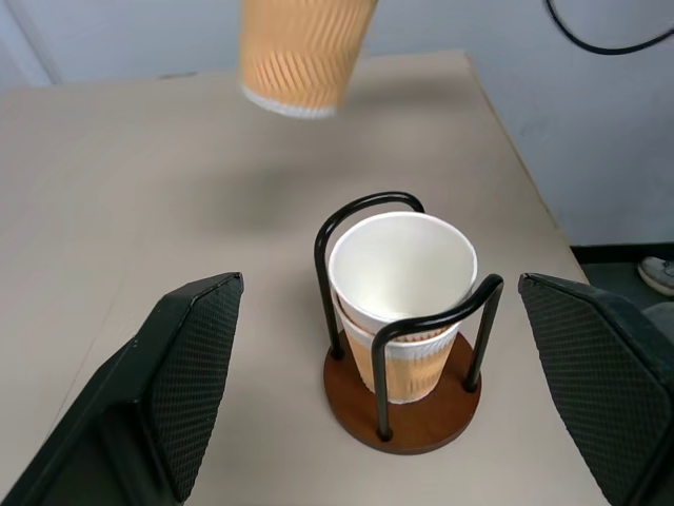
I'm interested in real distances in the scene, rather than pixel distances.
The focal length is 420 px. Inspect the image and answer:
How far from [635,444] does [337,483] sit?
8.28 inches

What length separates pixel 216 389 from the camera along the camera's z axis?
0.085 m

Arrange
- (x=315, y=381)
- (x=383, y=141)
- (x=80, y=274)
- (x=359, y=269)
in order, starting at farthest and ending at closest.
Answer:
(x=383, y=141), (x=80, y=274), (x=315, y=381), (x=359, y=269)

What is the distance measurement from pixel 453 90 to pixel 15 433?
0.570 m

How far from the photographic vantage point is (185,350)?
2.79 inches

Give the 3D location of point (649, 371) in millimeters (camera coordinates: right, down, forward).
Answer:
(47, 17, 61)

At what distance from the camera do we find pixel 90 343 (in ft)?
1.081

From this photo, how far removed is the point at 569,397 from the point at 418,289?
0.163 m

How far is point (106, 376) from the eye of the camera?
0.063 metres

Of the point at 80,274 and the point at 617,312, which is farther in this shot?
the point at 80,274

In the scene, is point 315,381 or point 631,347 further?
point 315,381

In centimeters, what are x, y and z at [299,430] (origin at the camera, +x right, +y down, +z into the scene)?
(-2.4, 11.2, 26.4)

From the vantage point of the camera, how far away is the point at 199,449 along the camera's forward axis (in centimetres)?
7.6

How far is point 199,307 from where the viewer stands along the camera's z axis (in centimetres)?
7.8

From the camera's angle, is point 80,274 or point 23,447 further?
point 80,274

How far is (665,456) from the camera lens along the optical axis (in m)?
0.059

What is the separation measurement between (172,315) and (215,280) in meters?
0.020

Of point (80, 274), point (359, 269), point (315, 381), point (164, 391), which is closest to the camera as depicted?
point (164, 391)

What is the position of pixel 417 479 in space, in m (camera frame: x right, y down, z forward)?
(0.047, 0.130, 0.239)

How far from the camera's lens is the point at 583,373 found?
7.7 centimetres

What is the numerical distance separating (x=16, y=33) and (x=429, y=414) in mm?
971

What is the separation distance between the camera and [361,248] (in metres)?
0.233

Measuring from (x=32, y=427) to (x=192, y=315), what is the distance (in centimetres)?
30.4
